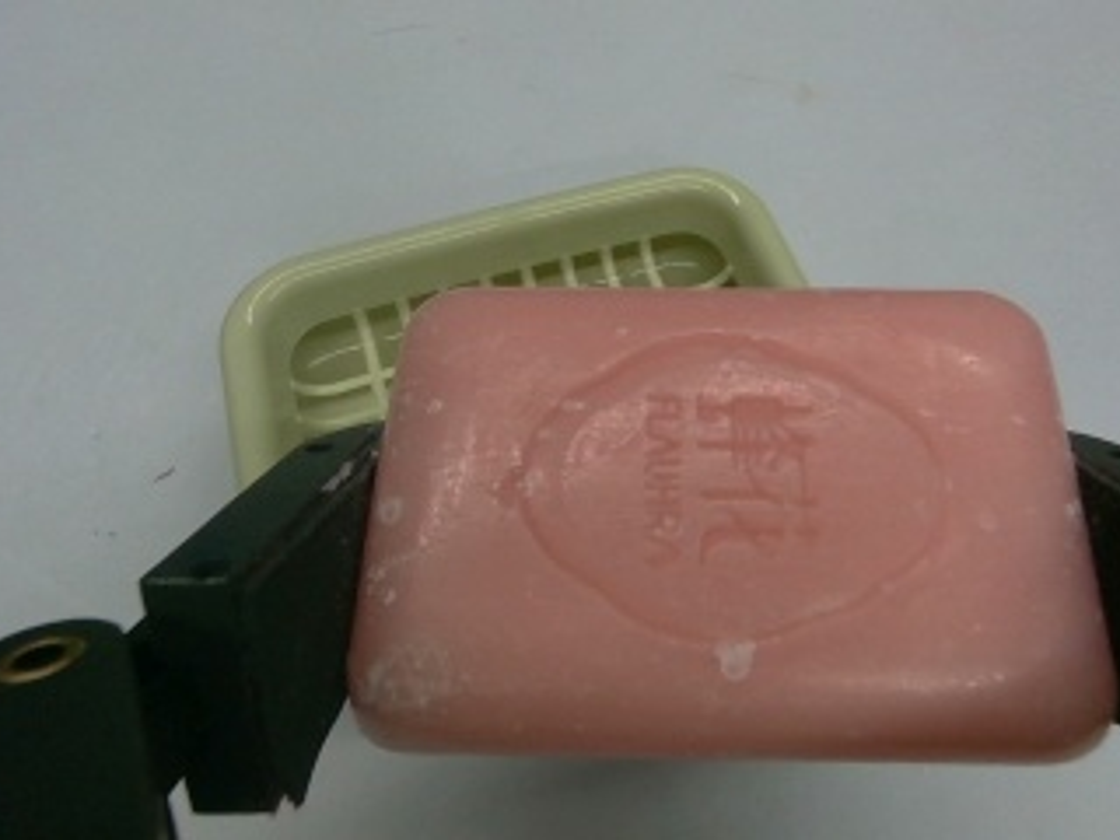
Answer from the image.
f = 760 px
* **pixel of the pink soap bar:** (729, 526)
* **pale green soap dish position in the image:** (488, 246)
